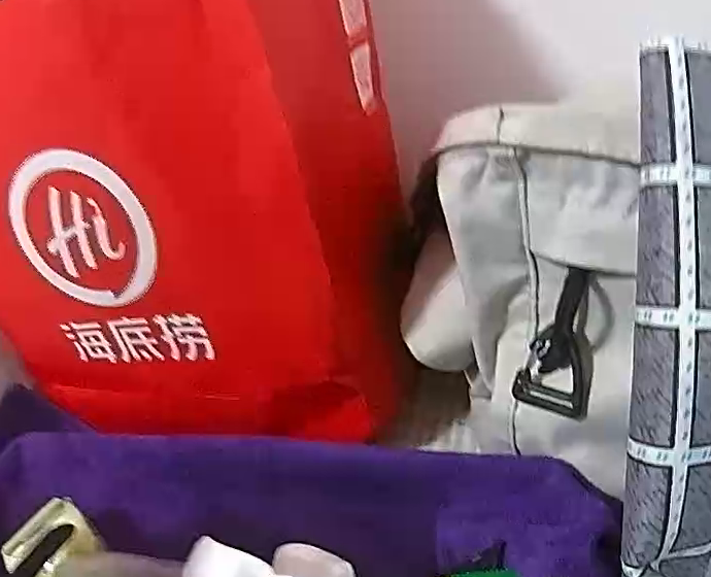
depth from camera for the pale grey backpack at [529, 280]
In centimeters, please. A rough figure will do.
25 centimeters
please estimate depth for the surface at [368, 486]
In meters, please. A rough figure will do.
0.29 meters
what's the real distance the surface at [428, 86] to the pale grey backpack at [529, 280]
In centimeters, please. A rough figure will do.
14 centimeters
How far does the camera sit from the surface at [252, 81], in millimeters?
222 millimeters
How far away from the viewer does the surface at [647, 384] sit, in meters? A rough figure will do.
0.18 meters
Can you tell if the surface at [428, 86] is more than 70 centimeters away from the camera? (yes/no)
no
